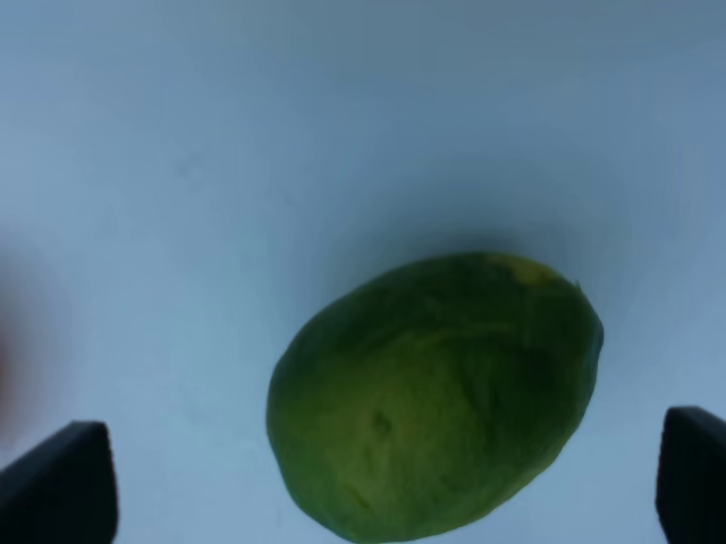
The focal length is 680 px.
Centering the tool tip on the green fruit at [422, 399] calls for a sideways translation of 8mm right.
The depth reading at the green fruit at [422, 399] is 139mm.
